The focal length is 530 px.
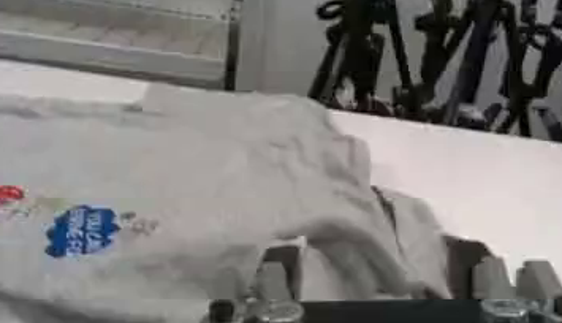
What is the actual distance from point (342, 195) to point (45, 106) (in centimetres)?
27.2

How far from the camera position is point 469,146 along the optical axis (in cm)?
52.1

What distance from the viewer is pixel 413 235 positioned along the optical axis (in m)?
0.328

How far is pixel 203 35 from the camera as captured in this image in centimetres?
112.9

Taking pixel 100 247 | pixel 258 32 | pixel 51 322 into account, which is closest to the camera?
pixel 51 322

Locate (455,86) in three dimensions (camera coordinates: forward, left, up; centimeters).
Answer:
(108.4, -37.5, 16.2)

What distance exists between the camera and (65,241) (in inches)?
12.04

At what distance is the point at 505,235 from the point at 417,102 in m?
0.751

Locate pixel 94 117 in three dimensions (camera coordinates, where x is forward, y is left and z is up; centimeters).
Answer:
(47.5, 15.6, 3.8)

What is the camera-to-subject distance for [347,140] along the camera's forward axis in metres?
0.448

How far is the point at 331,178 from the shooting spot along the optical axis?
40.2 cm

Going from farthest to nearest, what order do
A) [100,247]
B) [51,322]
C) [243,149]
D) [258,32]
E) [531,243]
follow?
[258,32]
[243,149]
[531,243]
[100,247]
[51,322]

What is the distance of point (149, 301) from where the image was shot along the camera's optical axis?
256mm

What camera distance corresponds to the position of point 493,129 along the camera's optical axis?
1184 millimetres

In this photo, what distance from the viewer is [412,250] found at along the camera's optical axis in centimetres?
31.3

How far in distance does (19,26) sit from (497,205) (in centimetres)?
93.1

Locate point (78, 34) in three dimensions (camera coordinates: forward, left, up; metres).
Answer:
(1.026, 0.367, 0.236)

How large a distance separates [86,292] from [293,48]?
1.266m

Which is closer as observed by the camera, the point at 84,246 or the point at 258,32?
the point at 84,246

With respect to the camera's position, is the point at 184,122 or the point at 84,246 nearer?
the point at 84,246

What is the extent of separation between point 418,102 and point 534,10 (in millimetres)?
373

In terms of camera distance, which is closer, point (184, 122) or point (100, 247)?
point (100, 247)

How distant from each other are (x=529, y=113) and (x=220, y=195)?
42.51 inches
